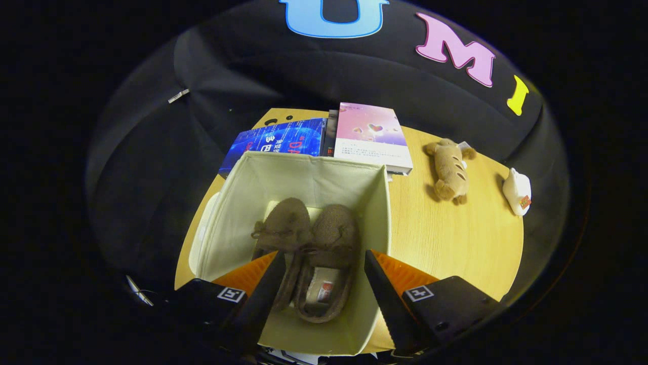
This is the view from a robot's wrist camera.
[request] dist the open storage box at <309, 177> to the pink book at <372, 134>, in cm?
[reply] The distance of the open storage box at <309, 177> from the pink book at <372, 134> is about 19.3 centimeters.
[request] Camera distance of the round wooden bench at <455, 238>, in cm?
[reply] The z-distance from the camera to the round wooden bench at <455, 238> is 30.0 centimeters.
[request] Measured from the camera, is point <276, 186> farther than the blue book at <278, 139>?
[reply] No
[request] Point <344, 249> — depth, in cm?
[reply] Point <344, 249> appears at a camera distance of 23.6 centimeters.
